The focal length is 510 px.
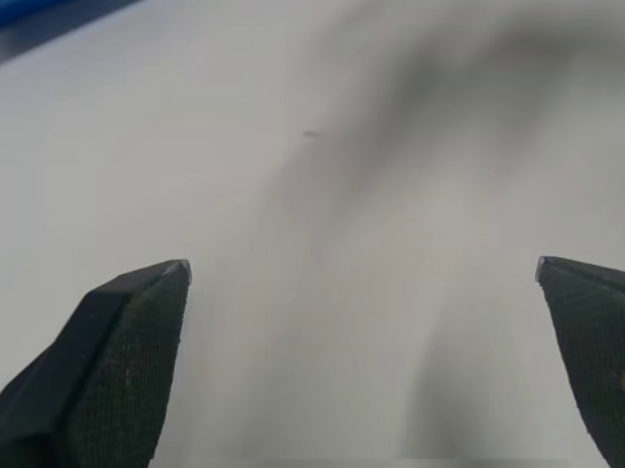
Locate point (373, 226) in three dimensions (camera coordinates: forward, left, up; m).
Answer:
(0.179, -0.021, 0.003)

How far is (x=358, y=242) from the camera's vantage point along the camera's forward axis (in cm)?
17.3

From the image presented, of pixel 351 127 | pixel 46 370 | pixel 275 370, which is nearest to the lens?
pixel 46 370

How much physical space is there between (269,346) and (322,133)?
0.334 ft

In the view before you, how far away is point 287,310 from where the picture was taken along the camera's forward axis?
148mm

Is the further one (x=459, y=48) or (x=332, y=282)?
(x=459, y=48)

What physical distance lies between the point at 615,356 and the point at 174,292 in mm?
73

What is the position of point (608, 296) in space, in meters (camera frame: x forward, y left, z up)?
(0.076, -0.045, -0.010)

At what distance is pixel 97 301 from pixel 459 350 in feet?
0.353

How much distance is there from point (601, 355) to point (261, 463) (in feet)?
0.238

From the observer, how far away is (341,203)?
0.184 metres

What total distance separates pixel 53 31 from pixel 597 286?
0.771ft

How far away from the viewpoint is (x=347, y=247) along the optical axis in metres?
0.170

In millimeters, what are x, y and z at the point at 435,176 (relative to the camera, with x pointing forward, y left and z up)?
(204, -50, 23)

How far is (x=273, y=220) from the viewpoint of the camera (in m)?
0.172

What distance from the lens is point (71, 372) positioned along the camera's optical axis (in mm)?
63

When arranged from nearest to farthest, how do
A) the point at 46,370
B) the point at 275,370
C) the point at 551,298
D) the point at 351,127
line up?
the point at 46,370 < the point at 551,298 < the point at 275,370 < the point at 351,127

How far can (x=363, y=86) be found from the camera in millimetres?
237

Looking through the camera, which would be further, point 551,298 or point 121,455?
point 551,298

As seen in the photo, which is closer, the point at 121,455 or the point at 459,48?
the point at 121,455

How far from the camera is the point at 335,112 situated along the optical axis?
219mm

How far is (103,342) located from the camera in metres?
0.067
